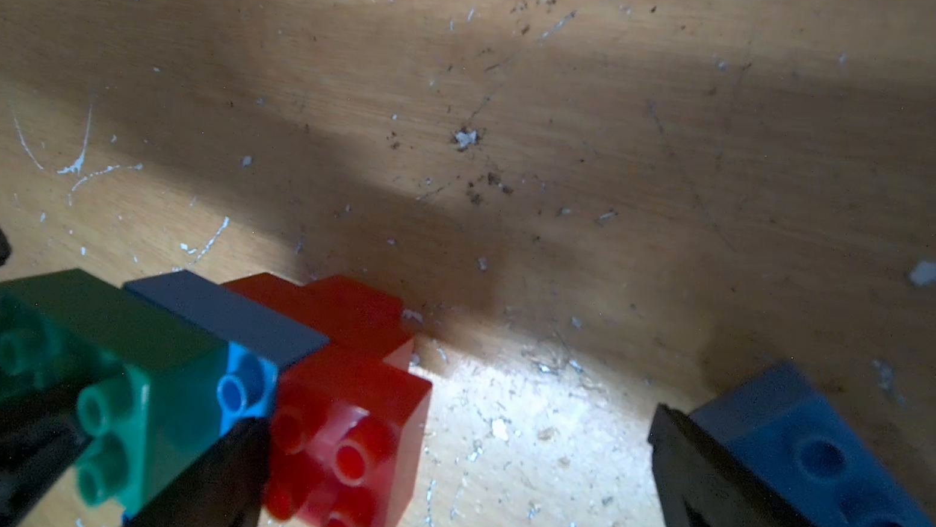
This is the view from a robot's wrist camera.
To stop the half-built heart at <342, 396> from being pushed sideways into the long light blue brick at <823, 461>, which side of the half-built heart at <342, 396> should a stopper go on, right or left, as the camera sees it?
Answer: Right.
Would the long light blue brick at <823, 461> have to shift left in the image to move horizontally toward the half-built heart at <342, 396>?
Answer: Yes.
